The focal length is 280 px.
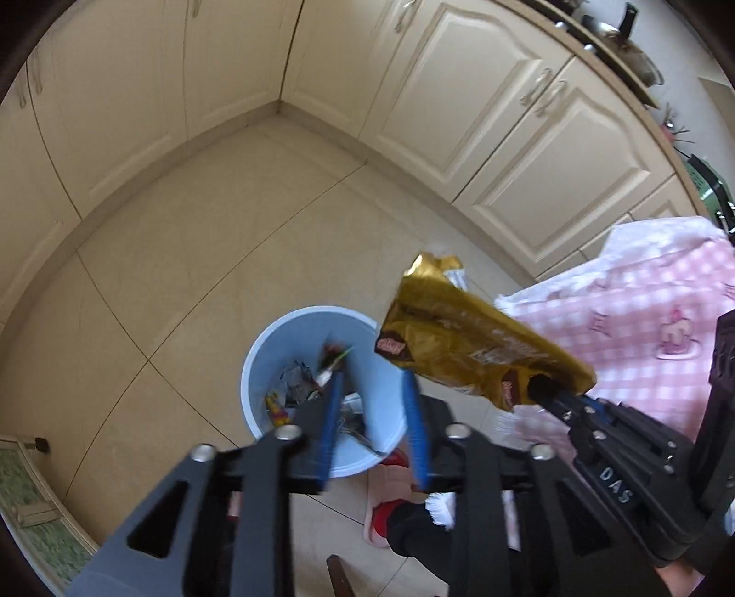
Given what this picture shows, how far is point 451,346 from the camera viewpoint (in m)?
0.143

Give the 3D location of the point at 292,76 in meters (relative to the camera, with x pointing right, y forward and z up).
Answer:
(-0.294, 0.778, 0.871)

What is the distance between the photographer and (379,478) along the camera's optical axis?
0.535 meters

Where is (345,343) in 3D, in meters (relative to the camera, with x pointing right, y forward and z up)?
(-0.043, 0.496, -0.064)

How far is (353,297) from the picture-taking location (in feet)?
2.418

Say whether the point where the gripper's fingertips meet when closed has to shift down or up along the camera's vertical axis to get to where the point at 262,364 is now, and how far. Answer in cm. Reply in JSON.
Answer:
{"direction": "down", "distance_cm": 5.1}

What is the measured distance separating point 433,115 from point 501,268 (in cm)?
60.1

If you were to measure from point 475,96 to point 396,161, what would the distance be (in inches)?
14.69

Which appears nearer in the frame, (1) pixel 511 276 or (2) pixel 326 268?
(2) pixel 326 268

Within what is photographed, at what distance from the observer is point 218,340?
578 mm

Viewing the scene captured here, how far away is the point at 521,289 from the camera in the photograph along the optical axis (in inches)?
38.51

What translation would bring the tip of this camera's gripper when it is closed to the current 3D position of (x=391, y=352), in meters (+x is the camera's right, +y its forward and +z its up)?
(0.012, 0.024, 0.010)

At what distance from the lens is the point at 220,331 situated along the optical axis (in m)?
0.588

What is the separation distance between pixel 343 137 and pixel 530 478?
1122mm

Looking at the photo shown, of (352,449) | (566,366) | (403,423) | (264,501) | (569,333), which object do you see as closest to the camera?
(264,501)

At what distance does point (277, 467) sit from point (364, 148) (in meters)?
1.065

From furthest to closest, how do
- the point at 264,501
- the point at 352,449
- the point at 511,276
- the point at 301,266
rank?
the point at 511,276, the point at 301,266, the point at 352,449, the point at 264,501

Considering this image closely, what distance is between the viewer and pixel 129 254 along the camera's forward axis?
560mm

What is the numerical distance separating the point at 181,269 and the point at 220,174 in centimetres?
36.6

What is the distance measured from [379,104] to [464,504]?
0.983 metres

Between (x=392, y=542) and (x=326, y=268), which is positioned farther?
(x=326, y=268)

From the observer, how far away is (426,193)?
3.070ft

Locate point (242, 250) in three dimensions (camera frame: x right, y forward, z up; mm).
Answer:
(-337, 684, 150)

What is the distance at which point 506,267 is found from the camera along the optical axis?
0.964 m

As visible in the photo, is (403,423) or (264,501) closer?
(264,501)

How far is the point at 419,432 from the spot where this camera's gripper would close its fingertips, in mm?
47

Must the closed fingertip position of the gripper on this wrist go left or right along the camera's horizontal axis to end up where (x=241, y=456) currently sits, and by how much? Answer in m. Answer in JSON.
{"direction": "left", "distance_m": 0.040}
